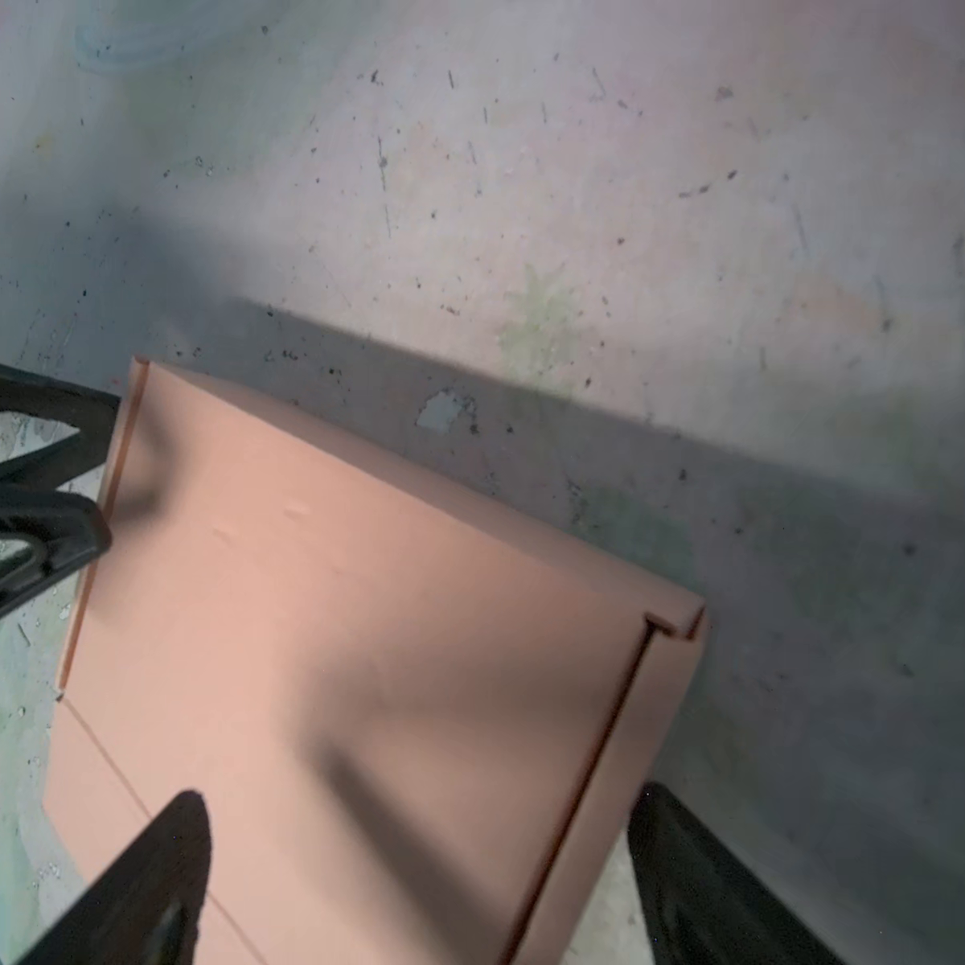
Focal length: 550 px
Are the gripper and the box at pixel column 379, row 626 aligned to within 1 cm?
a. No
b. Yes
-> a. No
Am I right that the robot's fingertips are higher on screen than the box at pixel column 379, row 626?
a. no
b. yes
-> a. no
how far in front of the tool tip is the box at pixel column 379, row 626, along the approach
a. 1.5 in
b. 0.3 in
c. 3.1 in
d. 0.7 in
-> d. 0.7 in
